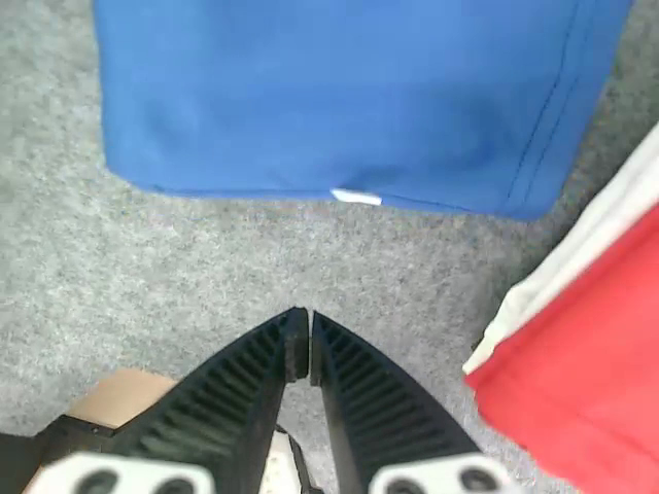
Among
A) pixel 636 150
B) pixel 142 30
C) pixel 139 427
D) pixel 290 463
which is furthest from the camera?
pixel 290 463

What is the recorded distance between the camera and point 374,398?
97 millimetres

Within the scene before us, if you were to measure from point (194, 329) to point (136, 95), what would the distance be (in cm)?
12.5

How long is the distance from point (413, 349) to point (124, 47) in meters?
0.181

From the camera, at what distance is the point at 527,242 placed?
21.0 cm

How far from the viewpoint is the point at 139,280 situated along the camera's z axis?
0.227 meters

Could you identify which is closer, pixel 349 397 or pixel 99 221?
pixel 349 397

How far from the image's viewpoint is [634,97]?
0.589 ft

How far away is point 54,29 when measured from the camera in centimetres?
17.7

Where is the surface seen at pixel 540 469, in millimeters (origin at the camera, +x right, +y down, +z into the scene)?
(118, 131, 275)

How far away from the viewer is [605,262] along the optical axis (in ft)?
0.530

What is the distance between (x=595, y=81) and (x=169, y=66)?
0.141m

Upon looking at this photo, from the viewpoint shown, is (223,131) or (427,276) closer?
(223,131)

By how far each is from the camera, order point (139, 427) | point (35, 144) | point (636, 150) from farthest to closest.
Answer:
point (35, 144), point (636, 150), point (139, 427)

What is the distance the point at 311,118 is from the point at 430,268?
0.095 metres

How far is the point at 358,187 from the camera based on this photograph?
0.173 meters

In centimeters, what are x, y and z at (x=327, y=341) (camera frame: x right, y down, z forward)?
(-0.3, 2.4, 12.1)

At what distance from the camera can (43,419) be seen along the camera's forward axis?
24.8 cm

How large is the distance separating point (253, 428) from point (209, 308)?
0.490 feet

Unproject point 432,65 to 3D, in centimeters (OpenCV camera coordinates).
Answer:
(3.1, -6.1, 15.6)

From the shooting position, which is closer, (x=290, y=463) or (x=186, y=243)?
(x=186, y=243)

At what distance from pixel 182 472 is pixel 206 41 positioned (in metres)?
0.128

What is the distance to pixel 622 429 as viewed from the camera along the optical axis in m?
0.176
